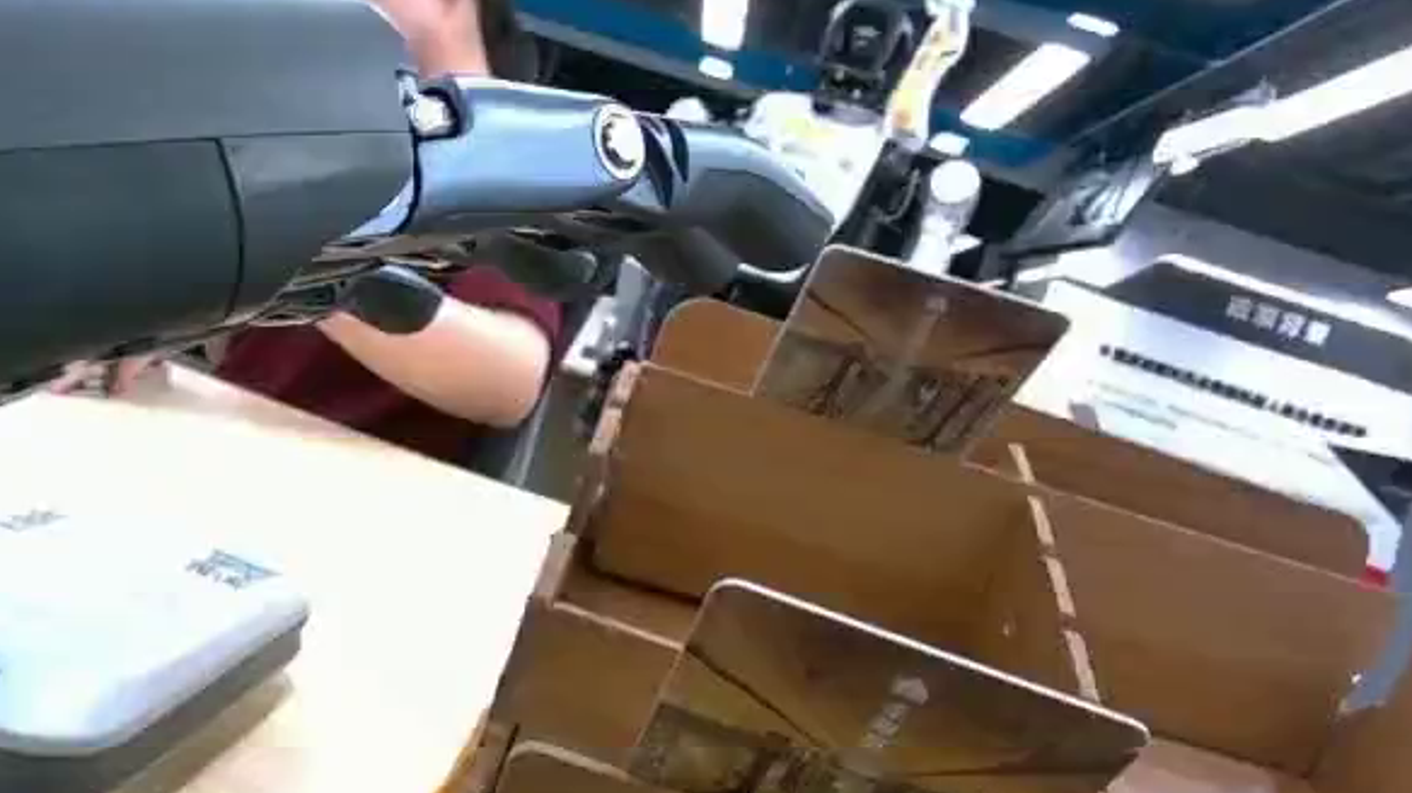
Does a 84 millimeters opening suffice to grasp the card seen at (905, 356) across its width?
Yep
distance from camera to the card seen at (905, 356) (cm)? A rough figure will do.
Roughly 22 centimeters.
